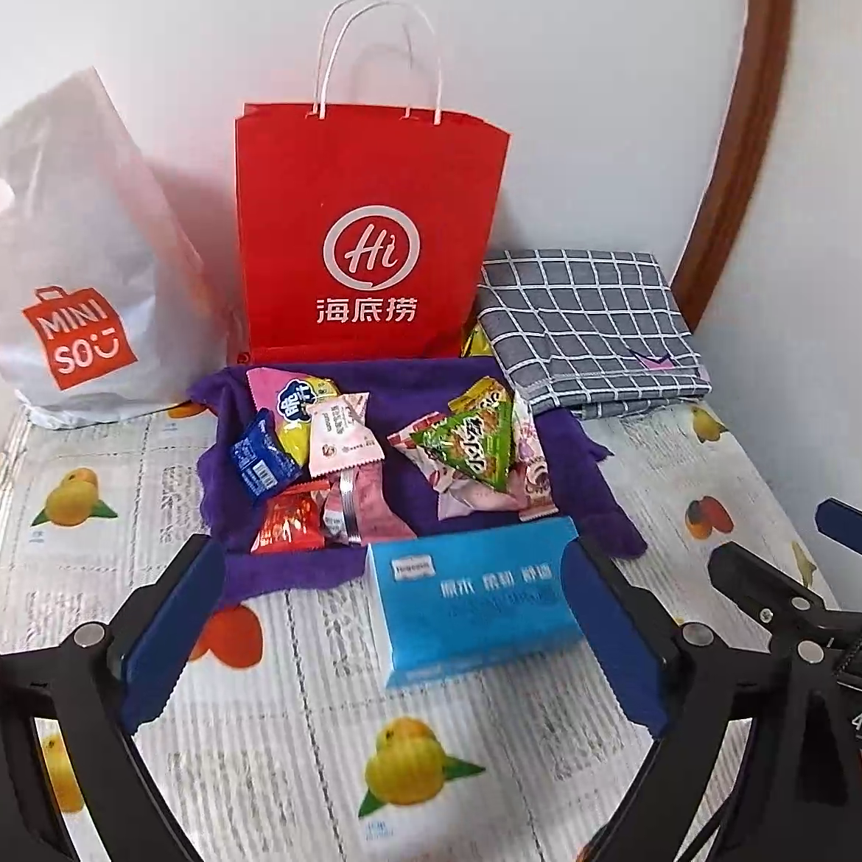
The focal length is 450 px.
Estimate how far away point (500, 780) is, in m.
0.220
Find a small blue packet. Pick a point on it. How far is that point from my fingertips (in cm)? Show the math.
Where the fingertips would meet: at (391, 534), depth ≈ 13.1 cm
Small blue packet: at (259, 457), depth ≈ 34.6 cm
Ahead = object depth − fingertip depth = 34.6 − 13.1 = 21.5 cm
Right of the fingertips ≈ -10.4 cm
Down from the fingertips ≈ -0.2 cm
Straight-line distance = √(ahead² + right² + down²) = √(21.5² + (-10.4)² + (-0.2)²) = 23.9 cm
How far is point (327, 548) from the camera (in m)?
0.299
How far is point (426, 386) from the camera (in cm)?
46.6
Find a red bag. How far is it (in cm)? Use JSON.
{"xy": [365, 211], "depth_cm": 34.4}
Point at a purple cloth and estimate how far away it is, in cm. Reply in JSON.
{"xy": [407, 391], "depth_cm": 46.3}
